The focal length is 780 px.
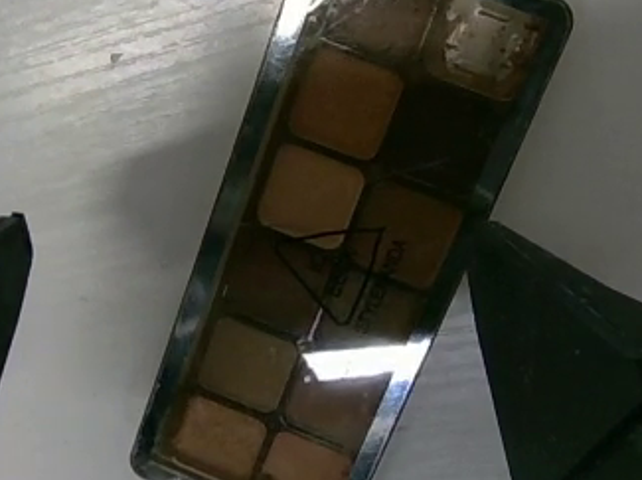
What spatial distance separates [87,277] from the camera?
179 mm

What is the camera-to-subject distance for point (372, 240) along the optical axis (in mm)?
161

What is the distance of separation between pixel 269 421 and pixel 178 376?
0.023m

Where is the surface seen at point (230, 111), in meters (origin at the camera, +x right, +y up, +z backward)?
(-0.019, 0.027, -0.161)

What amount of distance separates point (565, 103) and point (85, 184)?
0.103 metres

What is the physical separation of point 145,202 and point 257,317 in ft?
0.116

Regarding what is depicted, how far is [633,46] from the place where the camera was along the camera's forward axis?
0.485 ft

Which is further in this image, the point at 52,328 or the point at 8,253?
the point at 52,328

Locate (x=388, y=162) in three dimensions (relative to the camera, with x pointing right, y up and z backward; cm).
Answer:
(1.3, 1.6, -15.6)

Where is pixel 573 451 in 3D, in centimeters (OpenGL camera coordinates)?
(3.2, -2.7, -10.4)

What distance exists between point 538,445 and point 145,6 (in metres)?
0.110

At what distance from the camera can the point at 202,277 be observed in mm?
168

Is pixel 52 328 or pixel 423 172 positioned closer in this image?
pixel 423 172

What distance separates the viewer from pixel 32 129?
0.168 meters

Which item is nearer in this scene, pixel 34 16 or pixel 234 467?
pixel 34 16

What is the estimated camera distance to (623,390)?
89 millimetres

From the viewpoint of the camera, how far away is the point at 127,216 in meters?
0.172

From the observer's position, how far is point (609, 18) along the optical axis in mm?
147

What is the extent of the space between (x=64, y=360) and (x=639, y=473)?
0.452 feet

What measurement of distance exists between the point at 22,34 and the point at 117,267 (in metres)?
0.056

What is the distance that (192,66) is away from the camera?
0.159 metres
